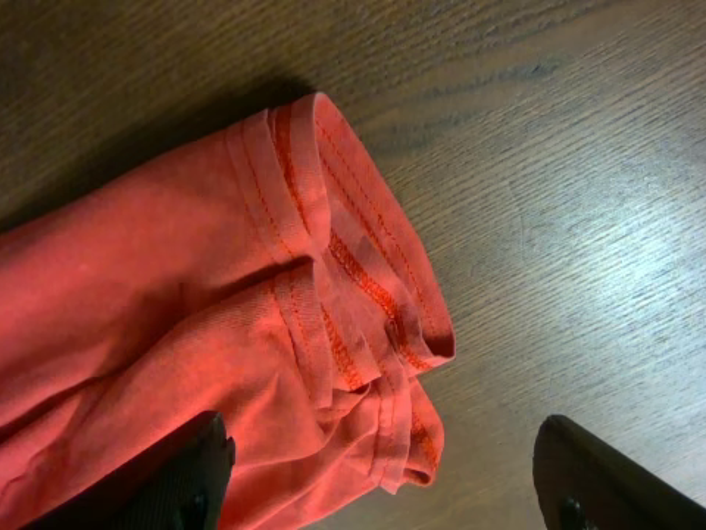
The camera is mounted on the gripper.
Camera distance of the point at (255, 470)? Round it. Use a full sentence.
Seen from the camera, the point at (255, 470) lies at a depth of 22 cm.
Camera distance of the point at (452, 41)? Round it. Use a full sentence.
Seen from the camera, the point at (452, 41) lies at a depth of 16 cm.
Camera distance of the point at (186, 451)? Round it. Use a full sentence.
Seen from the camera, the point at (186, 451) lies at a depth of 8 cm.
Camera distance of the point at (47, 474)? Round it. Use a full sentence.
Seen from the camera, the point at (47, 474) lies at a depth of 20 cm.
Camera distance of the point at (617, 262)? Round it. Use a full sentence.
Seen from the camera, the point at (617, 262) lies at a depth of 19 cm.
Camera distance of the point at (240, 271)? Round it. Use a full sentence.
Seen from the camera, the point at (240, 271) lies at a depth of 16 cm.
